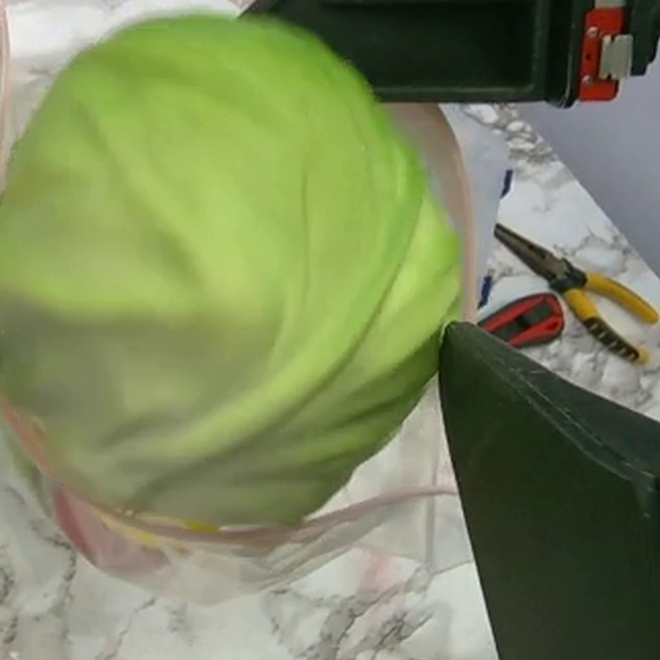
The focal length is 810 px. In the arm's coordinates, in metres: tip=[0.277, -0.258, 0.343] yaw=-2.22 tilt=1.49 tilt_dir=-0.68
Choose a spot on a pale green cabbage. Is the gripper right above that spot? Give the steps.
Pale green cabbage: pixel (222, 267)
Going straight down, the gripper lands at: (204, 342)
Offset right in the image ≈ -0.008 m, ignoring height (the point only appears right of the landing spot because of the viewpoint)
Offset up in the image ≈ -0.004 m
Image right, in the arm's axes = (cos(yaw), sin(yaw)) = (cos(-2.22), sin(-2.22)) = (-0.605, -0.797)
Image up, in the arm's axes = (-sin(yaw), cos(yaw)) = (0.797, -0.605)
Move = offset right × image right + offset up × image up = -0.008 × (-0.605, -0.797) + (-0.004) × (0.797, -0.605) = (0.002, 0.009) m
New position = tip + move = (0.277, -0.258) + (0.002, 0.009) = (0.279, -0.249) m
Length of the move = √(0.002² + 0.009²) = 0.009 m
Lined up (within 0.02 m)? 0.009 < 0.02, so yes
